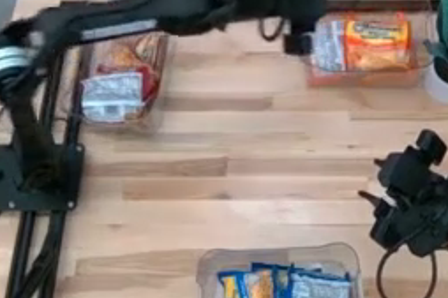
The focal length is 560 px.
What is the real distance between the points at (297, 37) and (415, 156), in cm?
25.1
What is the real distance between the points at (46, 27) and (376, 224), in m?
0.51
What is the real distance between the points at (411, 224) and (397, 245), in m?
0.11
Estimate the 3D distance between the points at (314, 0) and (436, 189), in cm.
31.0
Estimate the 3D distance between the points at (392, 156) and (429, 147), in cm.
7.5
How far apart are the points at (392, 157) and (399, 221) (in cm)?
9.9
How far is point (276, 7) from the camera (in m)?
0.83
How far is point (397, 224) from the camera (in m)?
0.79
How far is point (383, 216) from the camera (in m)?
0.79
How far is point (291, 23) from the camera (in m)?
0.88
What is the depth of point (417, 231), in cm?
68.9
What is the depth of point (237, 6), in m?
0.75
